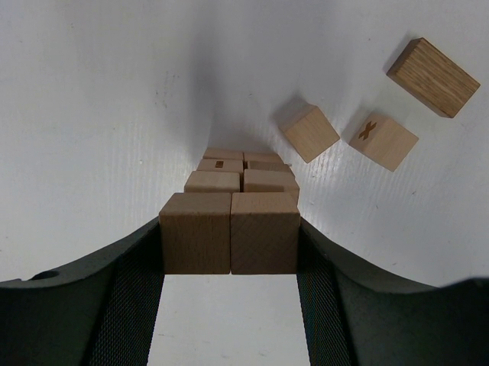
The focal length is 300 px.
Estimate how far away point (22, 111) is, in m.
0.230
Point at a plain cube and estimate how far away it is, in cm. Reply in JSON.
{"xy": [265, 219], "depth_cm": 12.6}
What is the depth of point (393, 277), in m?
0.075
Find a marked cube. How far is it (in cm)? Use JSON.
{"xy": [383, 140], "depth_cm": 21.3}
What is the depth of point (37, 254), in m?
0.271
